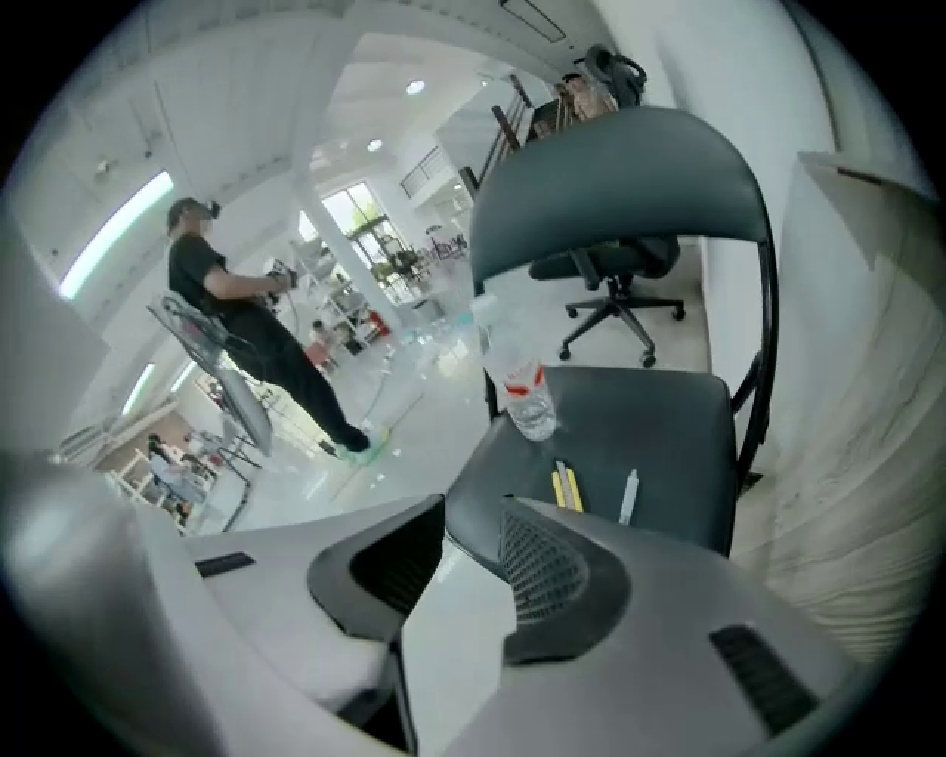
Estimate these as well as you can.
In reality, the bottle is 6.0 cm wide.
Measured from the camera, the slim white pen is 23.3 cm away.
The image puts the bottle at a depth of 26.3 cm.
